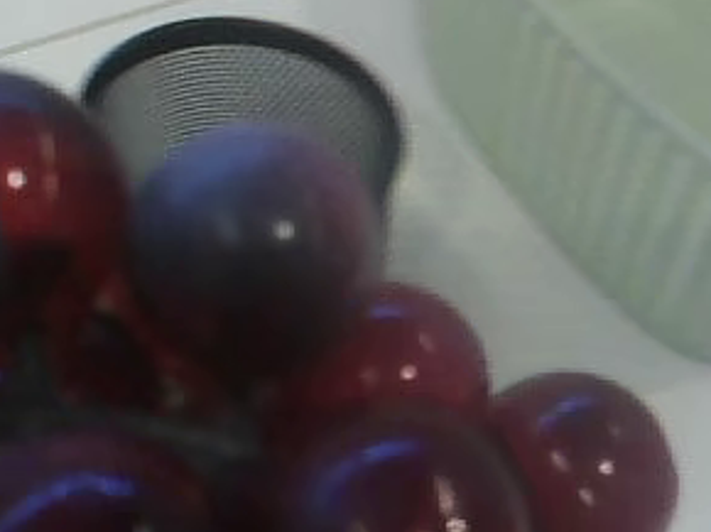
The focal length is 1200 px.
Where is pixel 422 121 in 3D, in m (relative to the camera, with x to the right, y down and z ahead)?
(0.026, -0.055, 0.463)

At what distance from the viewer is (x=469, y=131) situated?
44.6 cm

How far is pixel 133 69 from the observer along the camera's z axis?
1.038 feet

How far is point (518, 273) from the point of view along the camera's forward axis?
417 mm

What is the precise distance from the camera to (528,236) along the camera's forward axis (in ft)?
1.408

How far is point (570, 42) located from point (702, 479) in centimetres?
13.8

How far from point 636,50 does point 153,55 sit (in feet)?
0.797

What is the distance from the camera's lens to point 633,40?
49.8cm

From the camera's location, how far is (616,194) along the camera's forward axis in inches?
14.57

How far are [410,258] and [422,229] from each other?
15mm

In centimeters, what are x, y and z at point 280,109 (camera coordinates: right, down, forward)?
(-2.1, -4.3, 33.5)

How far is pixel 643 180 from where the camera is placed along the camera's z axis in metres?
0.354

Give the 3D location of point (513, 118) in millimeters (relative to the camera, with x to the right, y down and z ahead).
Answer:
(52, -49, 404)

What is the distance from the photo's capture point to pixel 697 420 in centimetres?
38.4

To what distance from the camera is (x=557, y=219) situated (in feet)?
1.350
